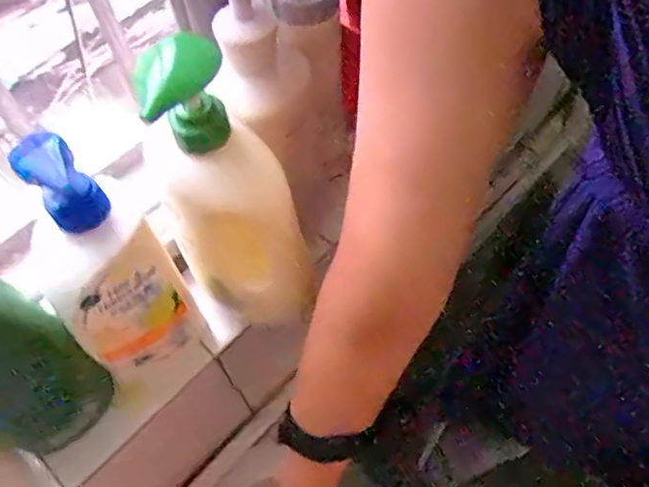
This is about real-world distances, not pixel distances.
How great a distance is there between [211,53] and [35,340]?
8.66 inches

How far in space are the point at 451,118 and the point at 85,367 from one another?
0.32m

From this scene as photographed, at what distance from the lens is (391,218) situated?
33.8cm

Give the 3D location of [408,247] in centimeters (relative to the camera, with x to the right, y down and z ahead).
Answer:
(5.2, 0.3, 35.2)

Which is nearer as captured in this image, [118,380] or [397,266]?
[397,266]

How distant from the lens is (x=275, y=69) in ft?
1.29

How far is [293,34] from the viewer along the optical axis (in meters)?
0.39

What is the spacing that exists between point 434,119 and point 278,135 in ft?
0.57

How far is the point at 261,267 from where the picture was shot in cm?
43.1

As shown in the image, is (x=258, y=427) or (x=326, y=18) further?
(x=258, y=427)

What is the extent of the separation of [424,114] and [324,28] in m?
0.15

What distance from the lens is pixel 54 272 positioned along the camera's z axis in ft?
2.05

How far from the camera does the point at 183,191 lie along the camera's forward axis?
0.35 meters

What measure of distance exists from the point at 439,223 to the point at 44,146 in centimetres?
23.1

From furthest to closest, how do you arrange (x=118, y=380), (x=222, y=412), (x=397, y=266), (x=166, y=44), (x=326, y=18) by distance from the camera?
(x=222, y=412)
(x=118, y=380)
(x=326, y=18)
(x=397, y=266)
(x=166, y=44)

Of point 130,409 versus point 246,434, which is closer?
point 130,409

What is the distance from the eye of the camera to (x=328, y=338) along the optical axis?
0.38 metres

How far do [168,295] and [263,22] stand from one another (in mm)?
210

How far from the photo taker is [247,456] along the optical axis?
2.141ft

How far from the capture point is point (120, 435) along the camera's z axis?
0.48 m

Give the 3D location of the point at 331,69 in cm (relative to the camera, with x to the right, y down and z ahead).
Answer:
(0.5, -13.6, 44.5)

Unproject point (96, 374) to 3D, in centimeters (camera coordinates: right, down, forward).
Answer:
(-17.4, 10.0, 43.7)

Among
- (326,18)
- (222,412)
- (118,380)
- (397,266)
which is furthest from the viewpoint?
(222,412)
